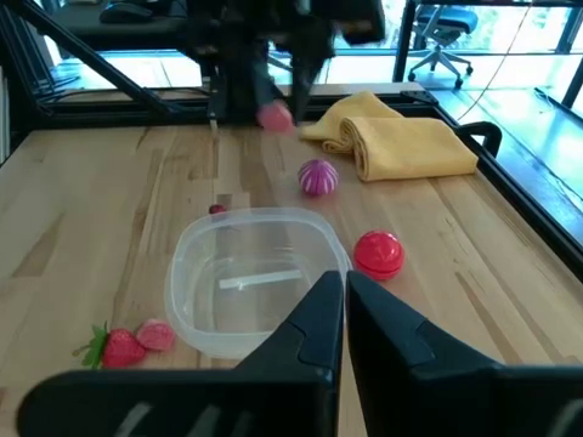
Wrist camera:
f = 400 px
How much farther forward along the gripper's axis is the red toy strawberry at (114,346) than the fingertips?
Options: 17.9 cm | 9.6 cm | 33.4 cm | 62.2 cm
17.9 cm
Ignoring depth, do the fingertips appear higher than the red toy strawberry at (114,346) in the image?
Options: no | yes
yes
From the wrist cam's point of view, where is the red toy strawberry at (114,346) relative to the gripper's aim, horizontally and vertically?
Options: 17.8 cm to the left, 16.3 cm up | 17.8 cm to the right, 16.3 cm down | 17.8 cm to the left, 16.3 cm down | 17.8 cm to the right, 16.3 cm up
17.8 cm to the left, 16.3 cm down
